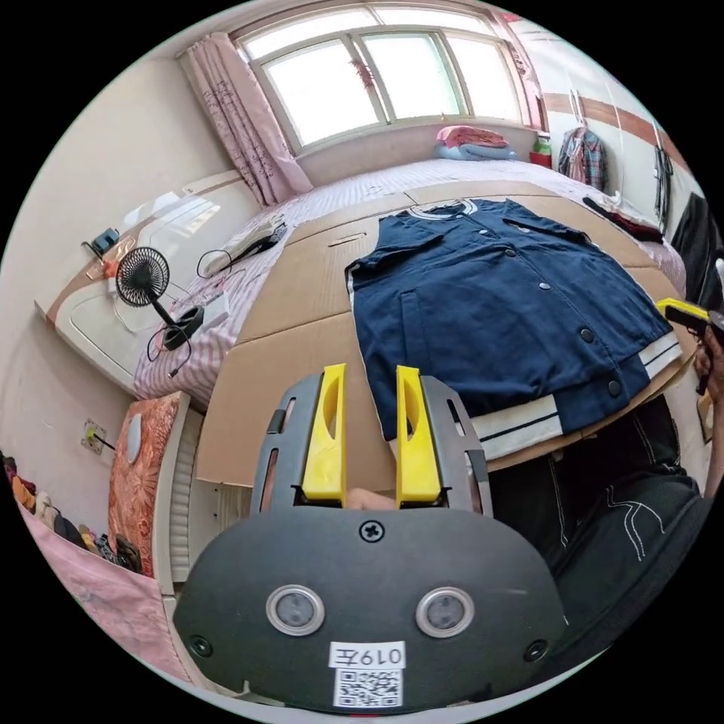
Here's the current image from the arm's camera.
depth separation the point at <369, 306> to the point at <345, 219> (inches):
17.3
depth separation the point at <463, 329> to the point at <237, 405> (inches):
2.5
depth separation the point at <447, 359> to the point at <197, 406> (inches):
14.5
dist the point at <285, 342> to the point at <369, 306> (inches):
7.4
depth at the point at <285, 342> (inches):
16.6
estimated 3D distance, the point at <447, 359> to the point at <345, 219> (inches):
34.3
distance between the point at <463, 329> and the point at <237, 405> (inches):
16.4
